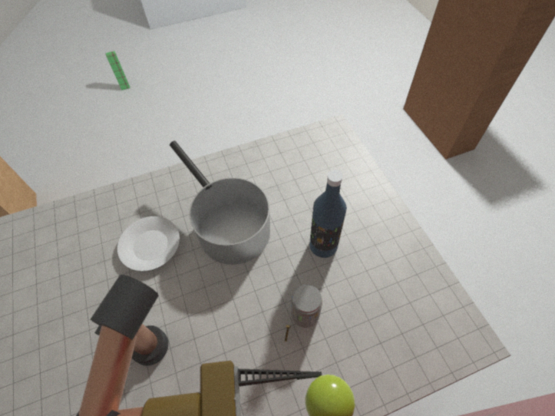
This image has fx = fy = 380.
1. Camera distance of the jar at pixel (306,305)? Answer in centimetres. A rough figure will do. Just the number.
81
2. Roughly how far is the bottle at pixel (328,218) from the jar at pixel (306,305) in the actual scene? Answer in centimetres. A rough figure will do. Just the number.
19
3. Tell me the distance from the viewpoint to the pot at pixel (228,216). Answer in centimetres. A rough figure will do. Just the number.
107
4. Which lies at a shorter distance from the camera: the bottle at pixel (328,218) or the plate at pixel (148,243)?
bottle
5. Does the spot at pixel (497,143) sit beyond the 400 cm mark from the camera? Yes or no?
No.
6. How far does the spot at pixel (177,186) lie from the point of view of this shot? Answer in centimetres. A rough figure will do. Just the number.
113
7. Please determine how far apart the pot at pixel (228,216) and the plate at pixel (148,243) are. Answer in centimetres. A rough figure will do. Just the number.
23
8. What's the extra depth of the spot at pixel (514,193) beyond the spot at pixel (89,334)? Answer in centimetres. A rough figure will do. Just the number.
124
